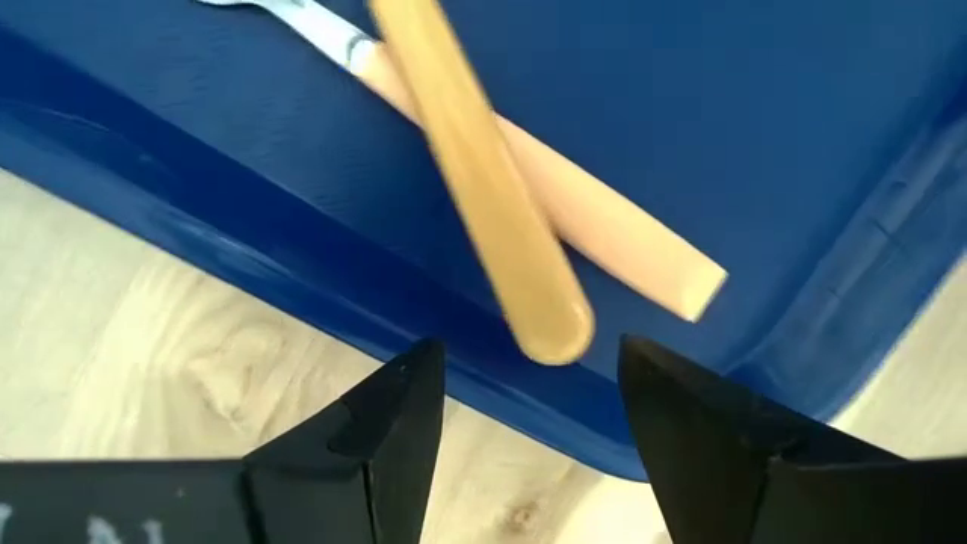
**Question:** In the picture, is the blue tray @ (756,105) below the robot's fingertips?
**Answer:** No

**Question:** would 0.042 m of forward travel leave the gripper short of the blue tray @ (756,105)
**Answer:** Yes

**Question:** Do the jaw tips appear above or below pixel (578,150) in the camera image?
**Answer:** Below

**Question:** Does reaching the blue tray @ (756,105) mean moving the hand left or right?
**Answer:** right

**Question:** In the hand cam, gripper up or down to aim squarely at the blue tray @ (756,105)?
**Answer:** up

